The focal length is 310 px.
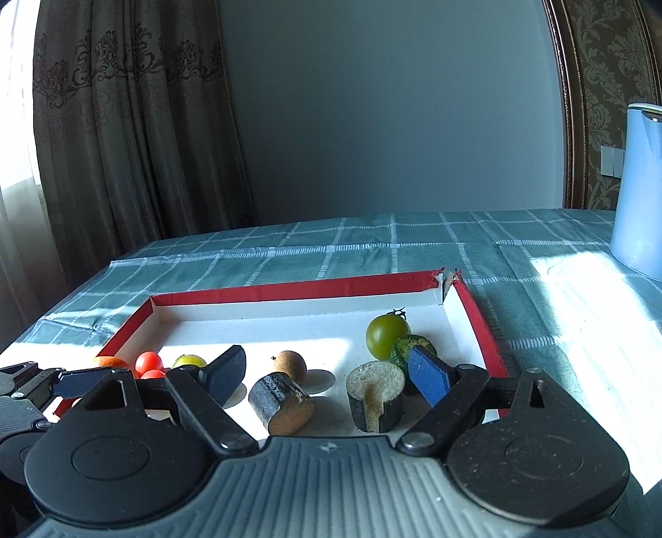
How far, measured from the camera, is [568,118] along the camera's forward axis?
585 mm

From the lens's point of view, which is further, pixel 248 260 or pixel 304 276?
pixel 248 260

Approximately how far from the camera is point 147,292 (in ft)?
1.315

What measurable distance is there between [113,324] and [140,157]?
0.737m

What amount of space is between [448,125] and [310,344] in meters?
0.908

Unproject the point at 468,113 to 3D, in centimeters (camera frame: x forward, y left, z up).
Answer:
(81.1, -44.5, 51.6)

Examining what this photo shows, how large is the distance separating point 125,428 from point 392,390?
0.463 feet

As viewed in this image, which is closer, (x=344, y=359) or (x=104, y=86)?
(x=344, y=359)

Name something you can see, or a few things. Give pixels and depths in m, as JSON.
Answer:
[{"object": "small brown fruit", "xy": [290, 364], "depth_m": 0.209}]

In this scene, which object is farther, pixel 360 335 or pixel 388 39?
pixel 388 39

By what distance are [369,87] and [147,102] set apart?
29.61 inches

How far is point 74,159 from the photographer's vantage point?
0.645 meters

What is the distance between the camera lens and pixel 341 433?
177 millimetres

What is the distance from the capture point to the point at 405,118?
35.97 inches

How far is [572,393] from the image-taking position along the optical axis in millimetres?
155

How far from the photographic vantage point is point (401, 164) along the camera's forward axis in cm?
99.8

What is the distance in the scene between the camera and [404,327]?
219 millimetres

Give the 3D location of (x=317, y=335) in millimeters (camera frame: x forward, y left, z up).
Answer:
(269, 9, -51)
